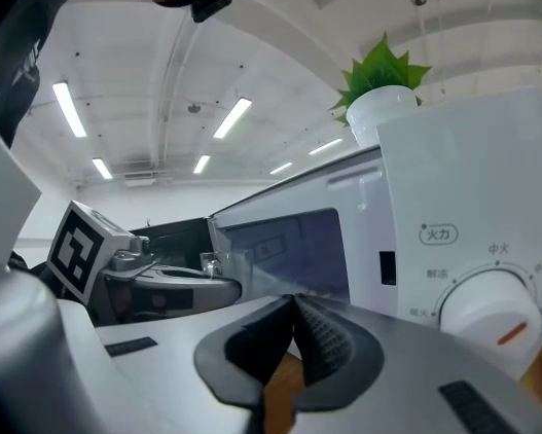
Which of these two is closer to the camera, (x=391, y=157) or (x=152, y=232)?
(x=391, y=157)

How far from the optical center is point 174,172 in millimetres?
4980

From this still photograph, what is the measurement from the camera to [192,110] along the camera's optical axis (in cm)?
217.6

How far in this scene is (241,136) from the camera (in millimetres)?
4590

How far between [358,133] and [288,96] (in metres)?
4.233

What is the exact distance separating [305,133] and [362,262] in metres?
6.120

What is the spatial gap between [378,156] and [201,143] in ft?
17.528

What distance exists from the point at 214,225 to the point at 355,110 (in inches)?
12.92

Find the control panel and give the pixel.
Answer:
[474,210]

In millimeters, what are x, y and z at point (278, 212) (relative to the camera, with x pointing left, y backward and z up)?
(-7, -157, 5)

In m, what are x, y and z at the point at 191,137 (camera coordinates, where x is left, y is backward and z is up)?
(2.285, -3.977, 2.228)

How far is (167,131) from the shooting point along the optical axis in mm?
3264

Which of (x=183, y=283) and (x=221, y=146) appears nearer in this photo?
(x=183, y=283)

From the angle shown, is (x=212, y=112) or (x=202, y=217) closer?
(x=202, y=217)

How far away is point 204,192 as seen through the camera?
5.739 m

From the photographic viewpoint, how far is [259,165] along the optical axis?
641.0 cm

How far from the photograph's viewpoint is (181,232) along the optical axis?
31.4 centimetres

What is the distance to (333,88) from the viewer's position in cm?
130.1
